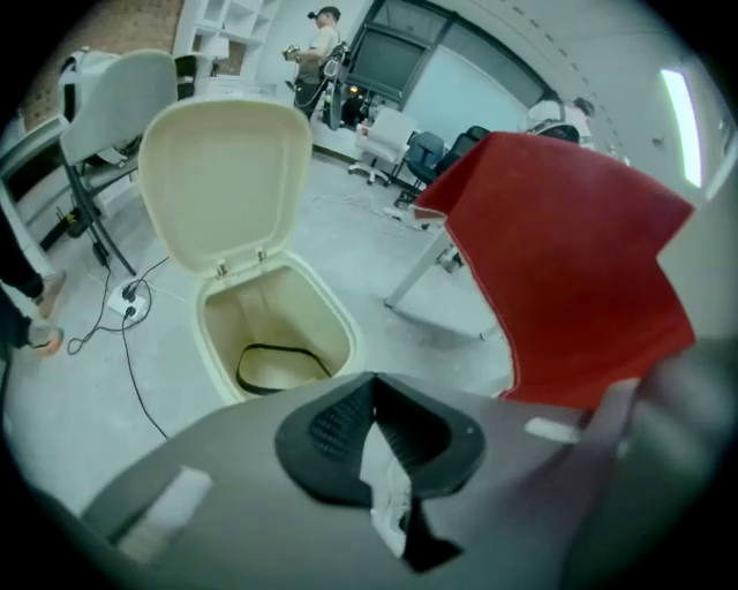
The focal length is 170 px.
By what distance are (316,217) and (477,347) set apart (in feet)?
4.137

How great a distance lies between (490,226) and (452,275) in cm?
102.5

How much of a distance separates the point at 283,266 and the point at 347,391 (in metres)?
0.285

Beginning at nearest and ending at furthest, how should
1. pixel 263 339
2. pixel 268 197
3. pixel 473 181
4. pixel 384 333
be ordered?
1. pixel 268 197
2. pixel 473 181
3. pixel 263 339
4. pixel 384 333

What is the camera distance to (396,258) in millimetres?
1085

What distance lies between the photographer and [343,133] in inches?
68.72

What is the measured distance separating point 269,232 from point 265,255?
4.8 cm

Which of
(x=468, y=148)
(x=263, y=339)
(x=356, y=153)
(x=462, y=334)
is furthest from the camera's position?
(x=356, y=153)

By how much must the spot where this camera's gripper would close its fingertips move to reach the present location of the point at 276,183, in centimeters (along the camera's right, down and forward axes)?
(-13.3, -19.4, 8.5)

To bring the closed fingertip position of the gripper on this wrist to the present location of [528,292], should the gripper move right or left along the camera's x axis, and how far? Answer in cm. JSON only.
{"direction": "right", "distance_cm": 19.7}

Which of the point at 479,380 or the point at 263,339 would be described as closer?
the point at 263,339

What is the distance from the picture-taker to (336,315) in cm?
29.1

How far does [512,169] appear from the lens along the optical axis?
0.230 metres

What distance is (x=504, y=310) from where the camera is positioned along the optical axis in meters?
0.207

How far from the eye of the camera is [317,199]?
1.170 m

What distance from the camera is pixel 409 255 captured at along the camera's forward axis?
3.829 ft

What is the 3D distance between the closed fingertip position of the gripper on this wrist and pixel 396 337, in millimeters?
660

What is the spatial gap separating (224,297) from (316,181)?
57.93 inches

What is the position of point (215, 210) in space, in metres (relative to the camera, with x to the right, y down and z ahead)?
(-0.195, -0.099, 0.165)

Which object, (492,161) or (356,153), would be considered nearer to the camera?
(492,161)

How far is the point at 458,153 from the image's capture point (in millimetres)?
1379

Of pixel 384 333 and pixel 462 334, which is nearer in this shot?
pixel 384 333

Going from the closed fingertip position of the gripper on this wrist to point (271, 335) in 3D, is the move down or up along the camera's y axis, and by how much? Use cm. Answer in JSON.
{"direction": "down", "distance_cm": 8.9}

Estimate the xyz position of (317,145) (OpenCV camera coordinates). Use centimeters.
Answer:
(-68.2, -188.2, 185.3)

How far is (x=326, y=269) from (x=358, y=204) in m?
0.795

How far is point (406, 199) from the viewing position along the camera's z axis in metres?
1.591

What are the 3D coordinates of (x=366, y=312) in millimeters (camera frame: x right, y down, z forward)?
(-16, 107, 766)
